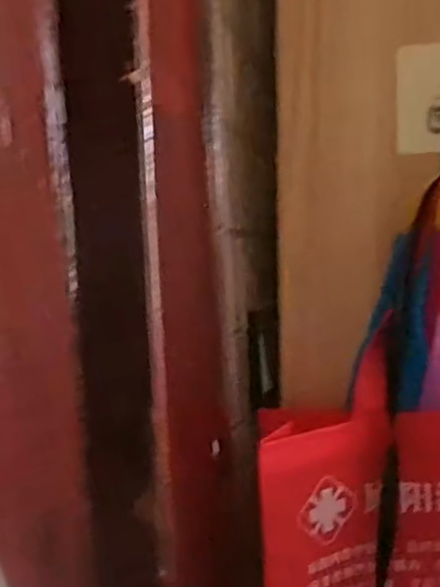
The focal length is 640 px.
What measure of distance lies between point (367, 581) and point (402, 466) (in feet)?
0.309

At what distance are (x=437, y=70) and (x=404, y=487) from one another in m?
0.283

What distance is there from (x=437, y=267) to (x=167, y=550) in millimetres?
239

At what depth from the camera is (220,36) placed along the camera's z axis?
507 millimetres

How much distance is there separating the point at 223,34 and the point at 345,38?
101mm

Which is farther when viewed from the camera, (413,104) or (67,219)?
(413,104)

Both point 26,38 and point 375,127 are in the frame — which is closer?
point 26,38

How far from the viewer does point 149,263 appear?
0.319 m

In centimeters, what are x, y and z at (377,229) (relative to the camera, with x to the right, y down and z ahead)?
(11.2, -4.4, 45.5)

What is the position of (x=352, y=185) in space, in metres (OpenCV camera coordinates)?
(0.093, -0.074, 0.454)

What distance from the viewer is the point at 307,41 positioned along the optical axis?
1.492 ft

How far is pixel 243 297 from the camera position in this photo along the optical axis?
1.735 ft

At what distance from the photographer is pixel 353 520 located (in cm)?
43.1

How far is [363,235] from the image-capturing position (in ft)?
1.503

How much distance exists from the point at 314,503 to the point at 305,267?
0.553 ft

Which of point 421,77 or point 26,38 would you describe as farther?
point 421,77

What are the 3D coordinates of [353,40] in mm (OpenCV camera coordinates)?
(90, -166, 449)

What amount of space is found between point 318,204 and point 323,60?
93 mm

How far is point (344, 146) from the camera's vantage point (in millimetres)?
453

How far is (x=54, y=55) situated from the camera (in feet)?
1.023

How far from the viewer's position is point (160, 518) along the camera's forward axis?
32.7cm
